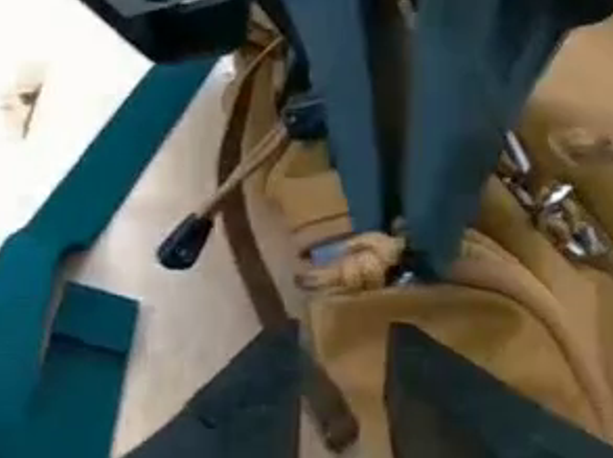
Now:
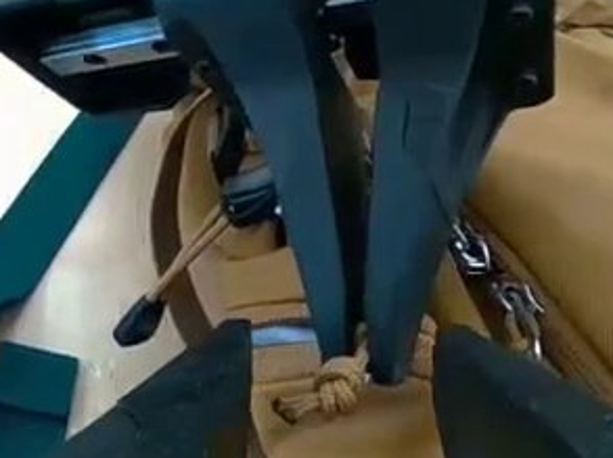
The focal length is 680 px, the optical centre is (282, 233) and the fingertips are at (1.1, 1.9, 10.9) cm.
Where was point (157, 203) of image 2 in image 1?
[222, 153]
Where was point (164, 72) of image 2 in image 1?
[225, 16]
